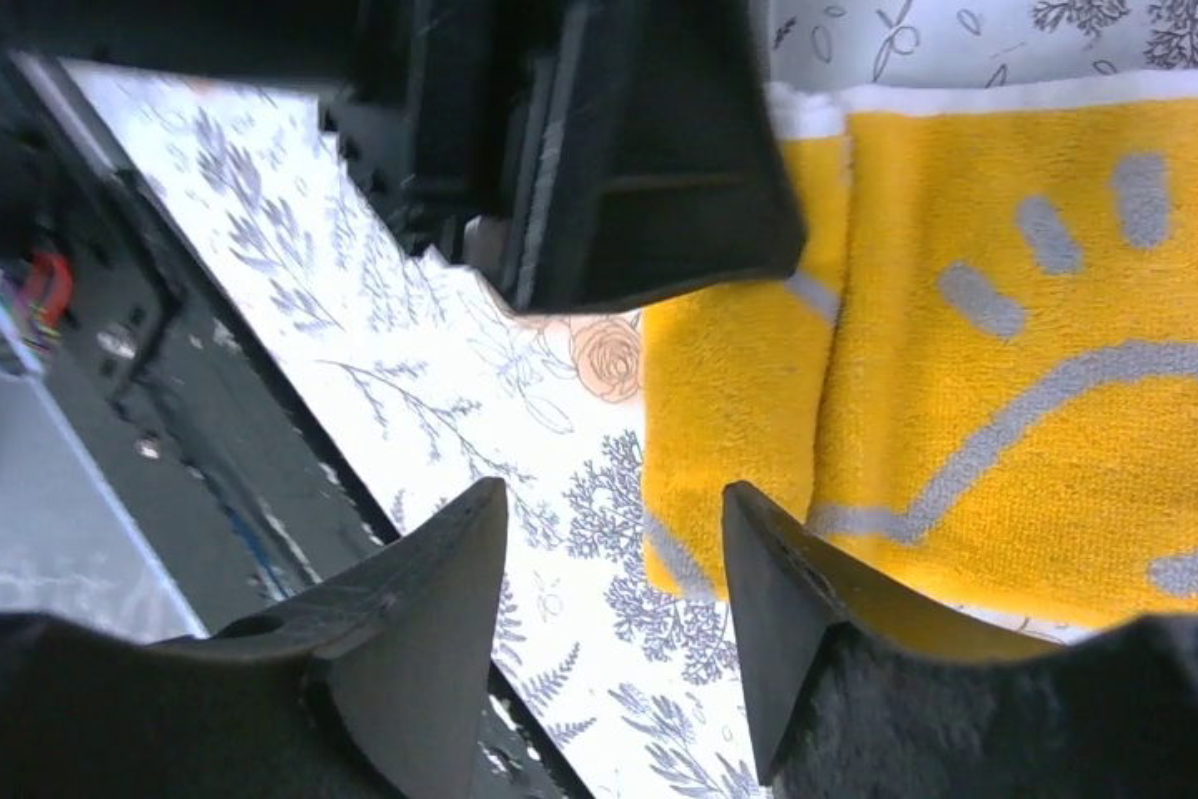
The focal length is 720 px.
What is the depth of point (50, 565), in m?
0.384
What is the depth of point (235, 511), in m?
0.315
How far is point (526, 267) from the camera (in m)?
0.116
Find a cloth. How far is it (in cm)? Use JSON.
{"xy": [975, 392], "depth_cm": 17.2}
